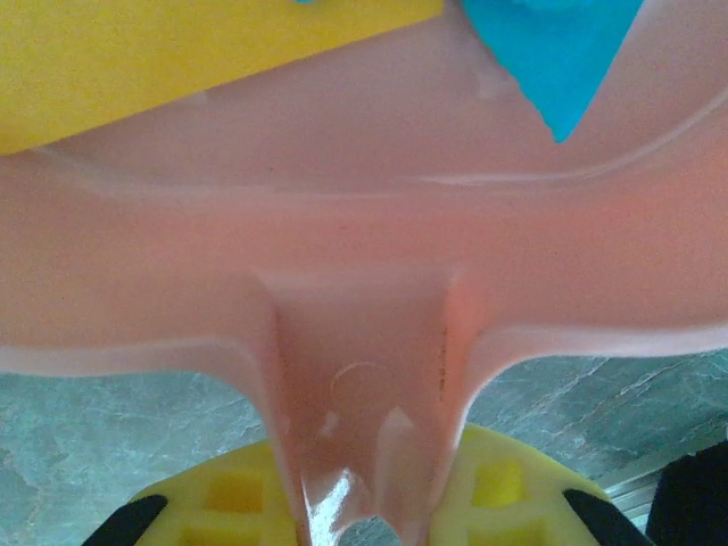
How far does the camera sit from the pink dustpan at column 364, row 228 (centimeters)? Number only. -> 6.8
Depth to the surface at column 142, row 250, please. Answer in centimeters. Number only. -> 6.4
Range to the surface at column 276, row 512 (centimeters)? Number only. -> 6.1
Checking: how far is the pink dustpan at column 364, row 228 from the surface at column 320, row 432 (centimeters)? Number only. -> 3.2
I want to know how far the surface at column 407, row 462 is from the camera. Answer in centimeters. Number only. -> 6.9
Is the surface at column 182, row 257 less than 3 centimetres out from the lens? Return a boolean. -> False
